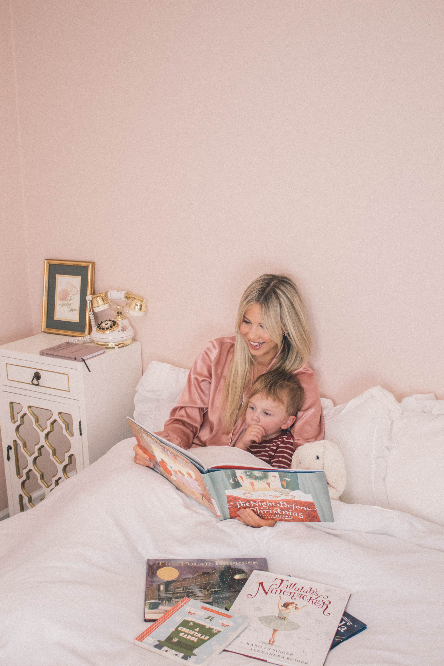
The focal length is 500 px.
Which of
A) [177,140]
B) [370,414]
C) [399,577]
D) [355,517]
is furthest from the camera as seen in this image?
[177,140]

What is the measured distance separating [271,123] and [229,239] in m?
0.40

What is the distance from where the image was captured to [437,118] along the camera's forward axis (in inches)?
54.4

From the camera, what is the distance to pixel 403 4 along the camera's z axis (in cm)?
138

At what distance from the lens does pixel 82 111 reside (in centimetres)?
199

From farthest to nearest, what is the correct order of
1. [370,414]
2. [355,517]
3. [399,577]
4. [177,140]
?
[177,140] > [370,414] > [355,517] > [399,577]

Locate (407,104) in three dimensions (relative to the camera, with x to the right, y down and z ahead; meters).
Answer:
(0.53, -0.65, 1.41)

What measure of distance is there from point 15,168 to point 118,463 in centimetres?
144

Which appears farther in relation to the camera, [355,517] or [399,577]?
[355,517]

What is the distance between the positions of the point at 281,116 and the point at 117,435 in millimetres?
1299

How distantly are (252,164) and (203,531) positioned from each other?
116 cm

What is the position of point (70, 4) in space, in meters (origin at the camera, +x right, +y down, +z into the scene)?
(-0.59, -1.27, 1.93)

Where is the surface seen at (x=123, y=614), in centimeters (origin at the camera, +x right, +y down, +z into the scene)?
(-18, 53, 94)

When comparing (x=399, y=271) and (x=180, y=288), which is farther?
(x=180, y=288)

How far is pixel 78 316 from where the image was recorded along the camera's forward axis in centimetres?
212

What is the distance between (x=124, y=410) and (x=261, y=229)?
2.90 ft

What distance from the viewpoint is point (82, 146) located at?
2.02m

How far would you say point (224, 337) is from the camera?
1.69 metres

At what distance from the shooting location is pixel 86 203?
2.06 meters

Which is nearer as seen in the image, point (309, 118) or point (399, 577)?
point (399, 577)

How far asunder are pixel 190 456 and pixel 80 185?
53.5 inches

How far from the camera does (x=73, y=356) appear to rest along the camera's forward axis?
1749mm

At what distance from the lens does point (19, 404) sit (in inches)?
77.0
